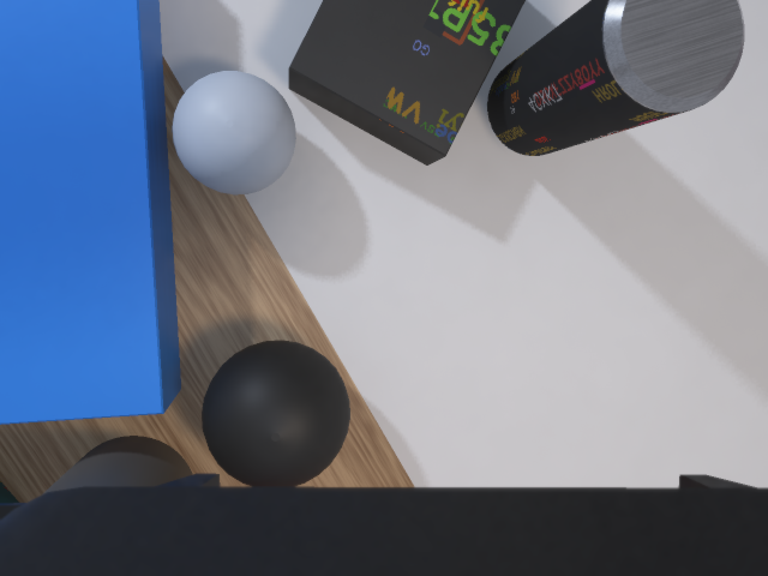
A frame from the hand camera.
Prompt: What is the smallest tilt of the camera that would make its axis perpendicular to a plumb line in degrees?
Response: Approx. 80°

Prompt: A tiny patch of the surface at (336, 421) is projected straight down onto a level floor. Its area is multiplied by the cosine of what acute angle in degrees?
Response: Approx. 52°

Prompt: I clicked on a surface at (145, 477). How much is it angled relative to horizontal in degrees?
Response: Approx. 88°

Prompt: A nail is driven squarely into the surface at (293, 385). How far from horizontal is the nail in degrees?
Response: Approx. 53°

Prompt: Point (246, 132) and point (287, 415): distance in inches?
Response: Approx. 5 inches

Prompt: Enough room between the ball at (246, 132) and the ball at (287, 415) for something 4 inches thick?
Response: No

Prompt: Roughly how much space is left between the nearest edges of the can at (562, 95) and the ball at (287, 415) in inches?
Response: Approx. 6 inches

